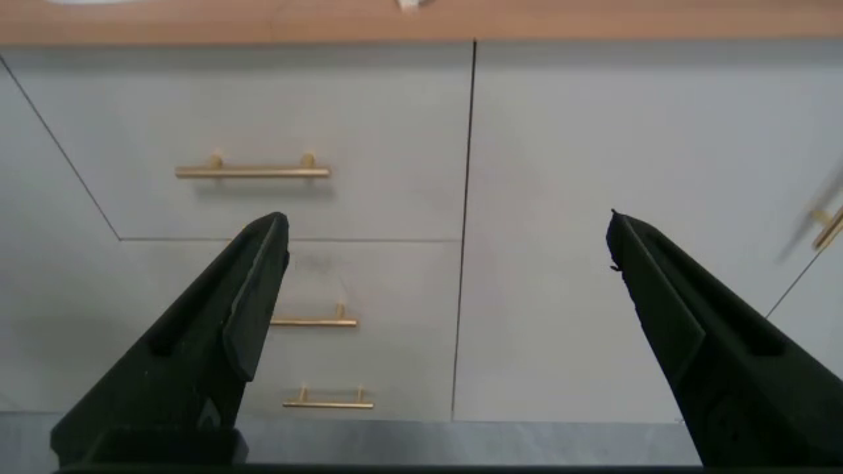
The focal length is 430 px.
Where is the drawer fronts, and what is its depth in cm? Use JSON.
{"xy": [250, 145], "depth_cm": 39.5}
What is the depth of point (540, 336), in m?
0.582
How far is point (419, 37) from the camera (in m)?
0.317
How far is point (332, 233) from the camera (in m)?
0.469
